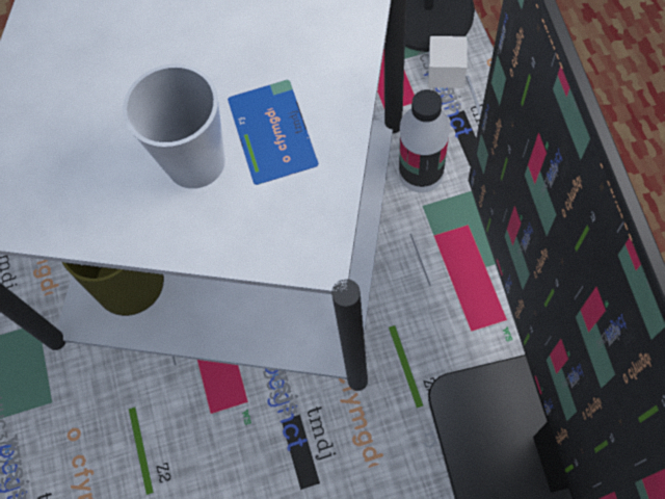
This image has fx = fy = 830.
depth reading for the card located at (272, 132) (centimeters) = 66.6
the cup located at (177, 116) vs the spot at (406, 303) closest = cup located at (177, 116)
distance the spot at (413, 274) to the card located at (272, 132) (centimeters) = 30.1
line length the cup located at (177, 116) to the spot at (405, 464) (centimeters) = 41.6
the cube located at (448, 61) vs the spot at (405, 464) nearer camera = spot at (405, 464)
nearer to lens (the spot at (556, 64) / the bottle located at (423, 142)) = spot at (556, 64)
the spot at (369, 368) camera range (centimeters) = 86.8
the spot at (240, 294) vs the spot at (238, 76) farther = spot at (240, 294)
